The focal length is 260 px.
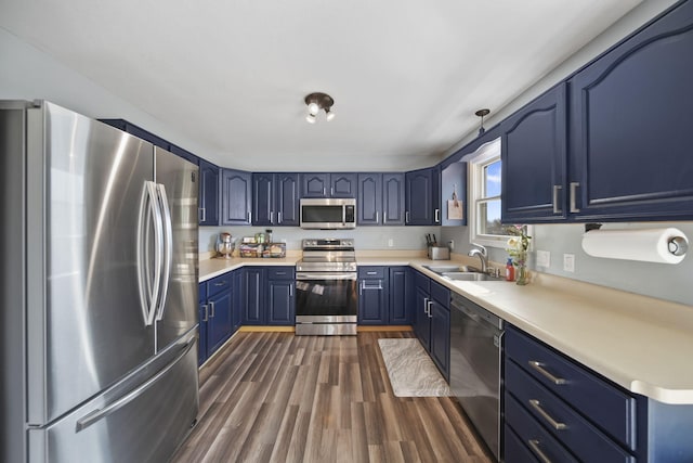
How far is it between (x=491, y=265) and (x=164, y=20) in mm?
2931

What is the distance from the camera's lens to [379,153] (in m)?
3.79

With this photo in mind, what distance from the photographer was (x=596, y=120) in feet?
3.75

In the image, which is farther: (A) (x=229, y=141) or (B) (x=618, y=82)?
(A) (x=229, y=141)

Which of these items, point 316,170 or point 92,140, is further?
point 316,170

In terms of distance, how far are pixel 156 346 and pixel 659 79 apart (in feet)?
7.88

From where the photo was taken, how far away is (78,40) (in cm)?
149

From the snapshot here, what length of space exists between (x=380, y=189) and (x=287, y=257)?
165 centimetres

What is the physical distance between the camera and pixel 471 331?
1.72 m

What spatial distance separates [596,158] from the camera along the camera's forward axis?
45.3 inches

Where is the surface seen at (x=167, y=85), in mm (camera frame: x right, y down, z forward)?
(-1323, -1079, 1935)

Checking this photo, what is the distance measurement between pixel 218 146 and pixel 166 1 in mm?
2470

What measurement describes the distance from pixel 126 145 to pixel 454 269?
9.46ft

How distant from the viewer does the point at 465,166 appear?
10.2 feet

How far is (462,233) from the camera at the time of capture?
3.19 m

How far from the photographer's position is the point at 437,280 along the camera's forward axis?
7.55 feet

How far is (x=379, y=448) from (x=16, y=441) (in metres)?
1.61

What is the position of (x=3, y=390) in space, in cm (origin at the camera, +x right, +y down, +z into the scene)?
(-118, 55, 90)

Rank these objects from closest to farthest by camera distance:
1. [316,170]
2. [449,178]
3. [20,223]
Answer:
1. [20,223]
2. [449,178]
3. [316,170]

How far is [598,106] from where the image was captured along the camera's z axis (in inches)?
44.6

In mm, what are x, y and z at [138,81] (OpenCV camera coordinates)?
(-1509, -1082, 1896)

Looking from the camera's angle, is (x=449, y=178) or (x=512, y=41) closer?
(x=512, y=41)

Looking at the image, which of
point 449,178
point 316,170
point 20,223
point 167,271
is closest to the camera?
point 20,223
